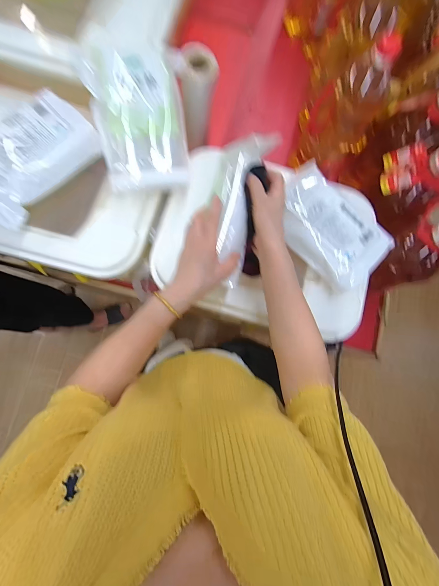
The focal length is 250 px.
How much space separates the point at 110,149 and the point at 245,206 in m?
0.272

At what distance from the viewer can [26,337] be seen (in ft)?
4.453

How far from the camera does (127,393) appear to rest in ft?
1.038

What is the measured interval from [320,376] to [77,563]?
0.313m

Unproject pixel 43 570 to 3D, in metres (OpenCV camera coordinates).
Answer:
(-0.109, 0.172, 0.155)

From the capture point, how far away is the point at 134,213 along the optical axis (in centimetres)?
50.4

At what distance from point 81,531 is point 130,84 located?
0.568m

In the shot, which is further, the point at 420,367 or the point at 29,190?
the point at 420,367

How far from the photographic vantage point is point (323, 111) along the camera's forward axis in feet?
1.574

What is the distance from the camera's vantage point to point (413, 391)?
1500 mm

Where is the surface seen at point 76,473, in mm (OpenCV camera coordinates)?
(-121, 153, 211)

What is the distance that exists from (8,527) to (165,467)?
0.112m

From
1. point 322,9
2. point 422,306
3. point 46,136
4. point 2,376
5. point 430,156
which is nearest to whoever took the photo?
point 46,136

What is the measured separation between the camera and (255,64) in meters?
0.663

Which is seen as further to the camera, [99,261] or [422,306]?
[422,306]

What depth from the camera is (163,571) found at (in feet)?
0.532

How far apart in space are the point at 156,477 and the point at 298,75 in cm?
90.5

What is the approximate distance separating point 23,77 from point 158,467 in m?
0.782

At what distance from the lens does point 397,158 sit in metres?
0.568

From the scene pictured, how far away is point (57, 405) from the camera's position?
1.001 ft

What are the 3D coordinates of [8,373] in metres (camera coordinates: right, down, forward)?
(-1.157, 0.440, 1.368)

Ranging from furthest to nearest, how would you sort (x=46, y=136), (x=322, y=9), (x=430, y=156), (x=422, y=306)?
(x=422, y=306) → (x=322, y=9) → (x=430, y=156) → (x=46, y=136)

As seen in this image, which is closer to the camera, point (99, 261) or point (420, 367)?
point (99, 261)
